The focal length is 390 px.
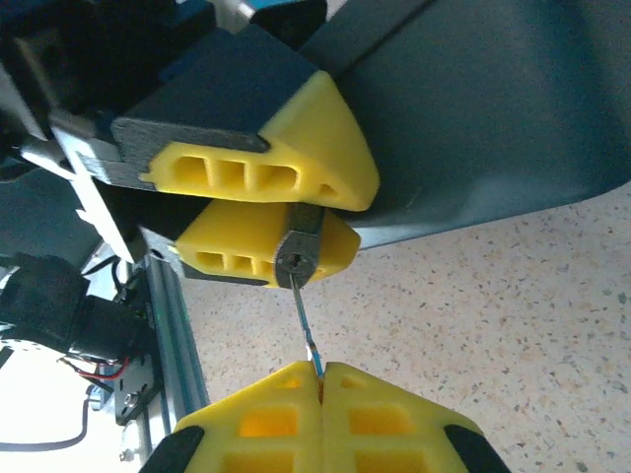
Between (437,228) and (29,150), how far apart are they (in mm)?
135

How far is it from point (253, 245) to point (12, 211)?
0.682 meters

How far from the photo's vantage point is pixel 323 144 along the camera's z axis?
104mm

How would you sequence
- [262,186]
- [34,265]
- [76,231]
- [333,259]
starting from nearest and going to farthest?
1. [262,186]
2. [333,259]
3. [34,265]
4. [76,231]

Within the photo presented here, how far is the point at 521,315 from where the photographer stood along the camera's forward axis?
0.645ft

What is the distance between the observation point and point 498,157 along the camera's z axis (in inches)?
3.68

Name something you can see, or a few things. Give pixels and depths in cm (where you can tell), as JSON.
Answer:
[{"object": "key", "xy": [305, 323]}, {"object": "padlock", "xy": [300, 244], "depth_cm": 11.4}, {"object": "keyhole", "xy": [293, 262], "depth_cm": 12.2}]

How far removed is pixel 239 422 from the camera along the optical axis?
0.068 m

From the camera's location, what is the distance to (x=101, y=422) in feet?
1.411

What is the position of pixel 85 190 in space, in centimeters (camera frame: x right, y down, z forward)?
(-7.4, -1.6, 12.2)

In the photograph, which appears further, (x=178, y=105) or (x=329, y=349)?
(x=329, y=349)

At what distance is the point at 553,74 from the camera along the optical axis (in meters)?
0.079

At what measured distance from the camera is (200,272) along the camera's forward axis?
14.8 cm

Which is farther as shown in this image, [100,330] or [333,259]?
[100,330]

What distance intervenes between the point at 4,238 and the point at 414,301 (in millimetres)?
706

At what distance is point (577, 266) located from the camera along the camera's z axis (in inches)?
7.43

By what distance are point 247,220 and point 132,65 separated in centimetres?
5.9

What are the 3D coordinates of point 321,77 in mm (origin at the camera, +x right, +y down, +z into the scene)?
(1, -47, 110)
